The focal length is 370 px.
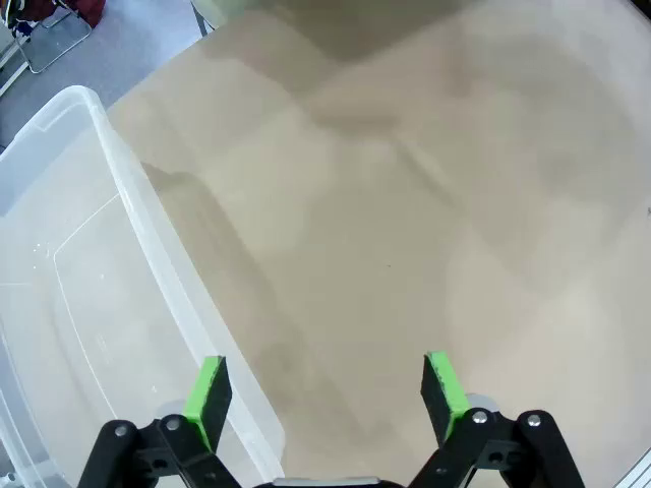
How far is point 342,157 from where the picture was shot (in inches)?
11.01

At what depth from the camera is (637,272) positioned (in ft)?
0.77

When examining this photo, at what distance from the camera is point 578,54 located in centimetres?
27.4

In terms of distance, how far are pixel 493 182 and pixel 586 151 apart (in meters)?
0.10

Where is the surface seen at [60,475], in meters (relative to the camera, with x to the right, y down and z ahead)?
(-0.277, 0.237, 0.255)

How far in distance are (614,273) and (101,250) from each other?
1.471 feet

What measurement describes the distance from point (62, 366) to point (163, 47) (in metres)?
1.64

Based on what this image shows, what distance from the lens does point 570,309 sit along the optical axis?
237 millimetres

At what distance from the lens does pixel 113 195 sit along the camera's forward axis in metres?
0.30

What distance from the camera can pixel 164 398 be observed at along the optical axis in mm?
261

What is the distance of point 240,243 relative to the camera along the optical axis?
10.88 inches

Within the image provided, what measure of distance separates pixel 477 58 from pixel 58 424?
535 mm

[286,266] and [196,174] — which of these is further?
[196,174]

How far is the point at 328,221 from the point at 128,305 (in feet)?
0.60

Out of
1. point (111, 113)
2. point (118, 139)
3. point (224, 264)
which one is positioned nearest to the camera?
point (118, 139)

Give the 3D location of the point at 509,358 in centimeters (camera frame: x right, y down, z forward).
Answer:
(13.4, 8.0, 23.7)

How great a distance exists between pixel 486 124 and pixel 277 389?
0.27 m

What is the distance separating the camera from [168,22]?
1.45 meters

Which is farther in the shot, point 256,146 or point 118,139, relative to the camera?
point 256,146

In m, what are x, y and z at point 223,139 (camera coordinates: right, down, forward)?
(-0.087, -0.093, 0.296)

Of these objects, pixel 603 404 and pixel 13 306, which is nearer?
pixel 603 404

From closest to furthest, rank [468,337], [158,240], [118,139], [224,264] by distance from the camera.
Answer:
1. [158,240]
2. [118,139]
3. [468,337]
4. [224,264]

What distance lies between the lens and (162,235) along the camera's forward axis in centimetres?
27.4
